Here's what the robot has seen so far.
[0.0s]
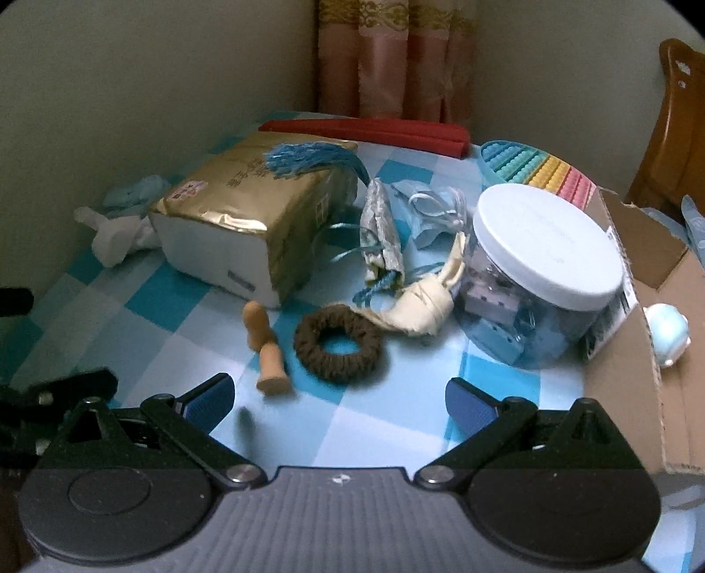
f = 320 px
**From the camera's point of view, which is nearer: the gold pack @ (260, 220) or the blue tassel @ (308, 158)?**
That's the gold pack.

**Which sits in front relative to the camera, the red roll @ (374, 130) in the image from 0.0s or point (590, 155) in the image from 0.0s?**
Going with the red roll @ (374, 130) in the image from 0.0s.

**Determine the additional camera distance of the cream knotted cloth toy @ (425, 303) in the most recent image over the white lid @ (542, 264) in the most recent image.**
Something like 4.8 centimetres.

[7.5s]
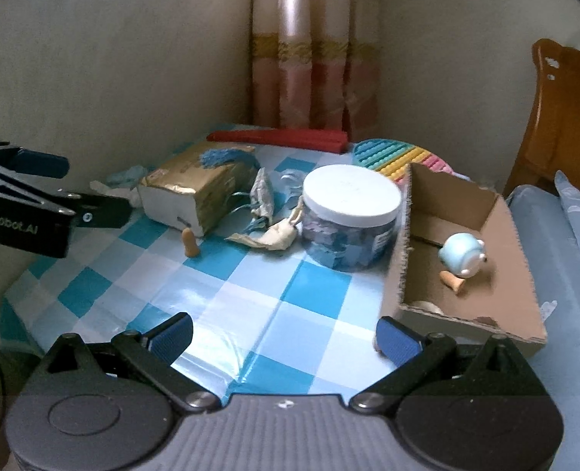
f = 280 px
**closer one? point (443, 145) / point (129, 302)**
Point (129, 302) sits closer.

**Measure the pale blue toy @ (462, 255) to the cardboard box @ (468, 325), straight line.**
The distance is about 11.7 centimetres.

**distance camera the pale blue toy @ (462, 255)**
I'd estimate 24.9 centimetres.

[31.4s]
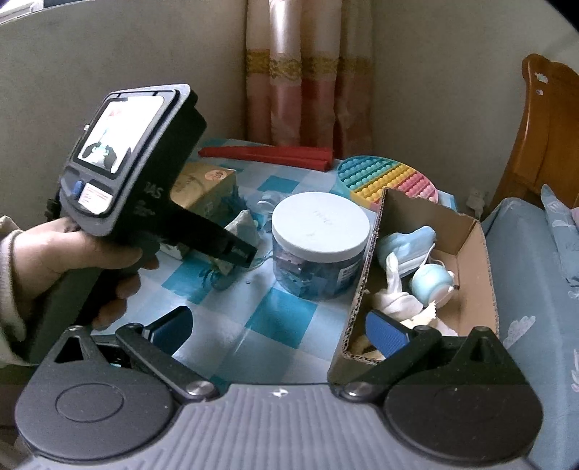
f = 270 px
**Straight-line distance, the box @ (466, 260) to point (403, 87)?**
Somewhere around 93.2 centimetres.

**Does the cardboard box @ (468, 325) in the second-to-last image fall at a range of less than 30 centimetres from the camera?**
yes

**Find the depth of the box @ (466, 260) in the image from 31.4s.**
Somewhere near 28.0 centimetres.

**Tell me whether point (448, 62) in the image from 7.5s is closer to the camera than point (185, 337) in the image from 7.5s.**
no

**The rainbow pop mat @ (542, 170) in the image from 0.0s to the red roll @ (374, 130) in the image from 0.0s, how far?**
Roughly 22.9 centimetres in a straight line.

